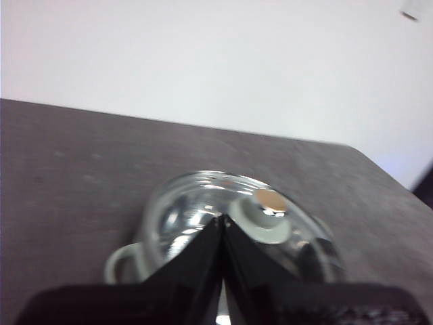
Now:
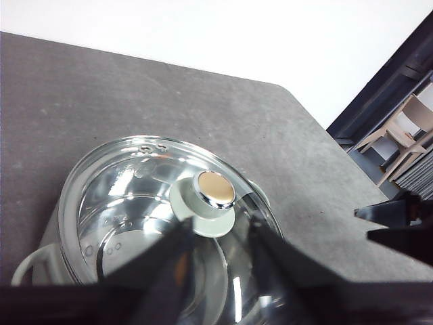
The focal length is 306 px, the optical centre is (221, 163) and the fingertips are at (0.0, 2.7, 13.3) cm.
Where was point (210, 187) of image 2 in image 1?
[265, 200]
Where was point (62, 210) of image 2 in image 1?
[146, 218]
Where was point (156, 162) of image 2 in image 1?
[221, 192]
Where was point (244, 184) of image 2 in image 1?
[302, 213]
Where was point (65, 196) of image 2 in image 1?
[148, 209]
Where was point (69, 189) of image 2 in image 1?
[152, 205]
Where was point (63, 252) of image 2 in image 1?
[145, 246]
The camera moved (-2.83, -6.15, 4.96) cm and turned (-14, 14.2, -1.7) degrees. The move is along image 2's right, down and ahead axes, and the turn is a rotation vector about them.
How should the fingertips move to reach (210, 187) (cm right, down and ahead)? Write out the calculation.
Same point in image 1: (265, 200)
Lens distortion: small
With the camera's turn undone = (265, 200) rotated by (14, -14.2, 1.7) degrees = (188, 125)
Parallax in y = 125 - 187 = -62 px
Pixels from centre = 125 - 163 = -38 px
Depth = (focal length * move down - pixels from centre * move ahead) / parallax = (306 * (-6.15) - (-38) * 4.96) / (-62) = (-1881.9 - (-188.48)) / (-62) = -1693.42 / (-62) = 27.3 cm
Right of the camera = (x - centre x) * depth / focal length = (210 - 221) * 27.3 / 306 = -1.0 cm
Down from the camera = (y - centre y) * depth / focal length = (187 - 163) * 27.3 / 306 = 2.1 cm
From the fingertips = (right, down, depth) - fingertips = (-1.0, 2.1, 27.3) - (0.0, 2.7, 13.3) = (-1.0, -0.6, 14.0) cm
Would the fingertips close on that exact spot? no
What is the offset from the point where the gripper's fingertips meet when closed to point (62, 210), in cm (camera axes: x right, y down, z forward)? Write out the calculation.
Same point in image 1: (146, 218)
Lens distortion: small
With the camera's turn undone = (146, 218) rotated by (14, -14.2, 1.7) degrees = (59, 140)
Parallax in y = 140 - 210 = -70 px
Pixels from centre = 140 - 163 = -23 px
Depth = (focal length * move down - pixels from centre * move ahead) / parallax = (306 * (-6.15) - (-23) * 4.96) / (-70) = (-1881.9 - (-114.08)) / (-70) = -1767.82 / (-70) = 25.3 cm
Right of the camera = (x - centre x) * depth / focal length = (62 - 221) * 25.3 / 306 = -13.1 cm
Down from the camera = (y - centre y) * depth / focal length = (210 - 163) * 25.3 / 306 = 3.9 cm
From the fingertips = (right, down, depth) - fingertips = (-13.1, 3.9, 25.3) - (0.0, 2.7, 13.3) = (-13.1, 1.2, 12.0) cm
Would the fingertips close on that exact spot? no
